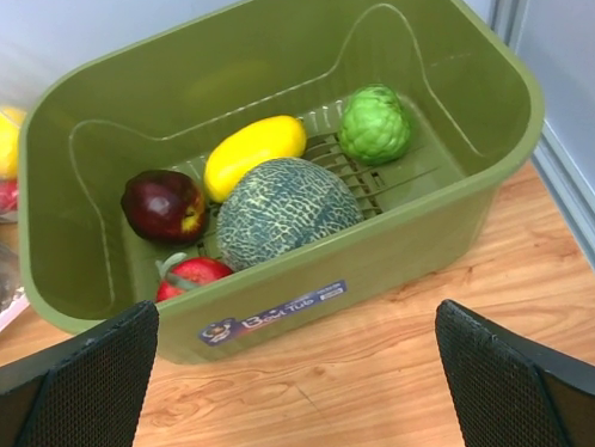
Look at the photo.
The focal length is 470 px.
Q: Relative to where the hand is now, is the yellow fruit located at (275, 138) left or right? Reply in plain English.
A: Horizontally, the yellow fruit located at (275, 138) is offset from the gripper to the left.
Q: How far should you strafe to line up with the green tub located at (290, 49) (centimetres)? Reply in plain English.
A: The side offset from the fingertips to the green tub works out to 0.9 centimeters left.
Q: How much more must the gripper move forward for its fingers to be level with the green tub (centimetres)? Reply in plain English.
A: The gripper's remaining advance to be level with the green tub is 37.8 centimeters.
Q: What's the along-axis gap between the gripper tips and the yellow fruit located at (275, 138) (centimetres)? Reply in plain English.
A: The remaining forward travel before the fingers are even with the yellow fruit located at (275, 138) is 29.9 centimeters.
